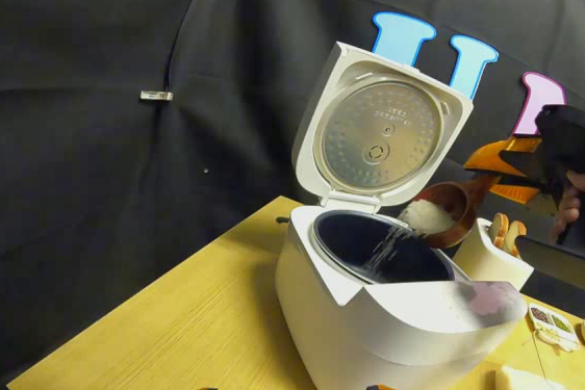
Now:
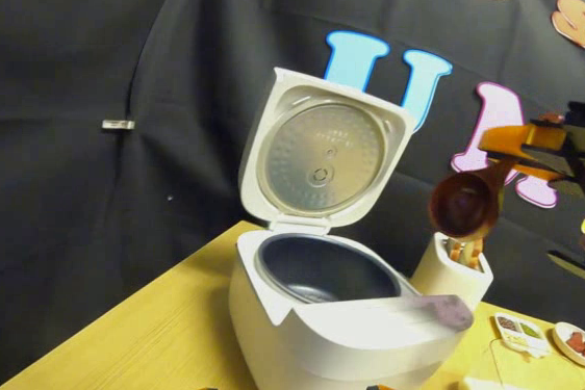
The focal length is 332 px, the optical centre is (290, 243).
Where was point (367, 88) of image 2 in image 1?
[419, 70]
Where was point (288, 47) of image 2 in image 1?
[333, 25]
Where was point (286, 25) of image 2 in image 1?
[331, 4]
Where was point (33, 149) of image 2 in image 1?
[68, 119]
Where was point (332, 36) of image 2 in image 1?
[378, 17]
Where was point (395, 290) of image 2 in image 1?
[447, 274]
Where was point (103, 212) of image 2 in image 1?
[138, 185]
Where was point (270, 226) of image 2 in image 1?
[321, 202]
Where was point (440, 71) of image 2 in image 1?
[487, 58]
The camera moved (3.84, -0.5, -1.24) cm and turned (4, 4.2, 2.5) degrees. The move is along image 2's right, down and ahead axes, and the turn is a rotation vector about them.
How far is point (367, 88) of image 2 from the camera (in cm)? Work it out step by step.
Match in image 1: (419, 70)
Lens distortion: too large to triangulate
Depth ~ 74.8 cm
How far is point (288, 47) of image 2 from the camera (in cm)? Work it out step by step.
Match in image 1: (333, 25)
Lens distortion: too large to triangulate
Depth ~ 74.0 cm
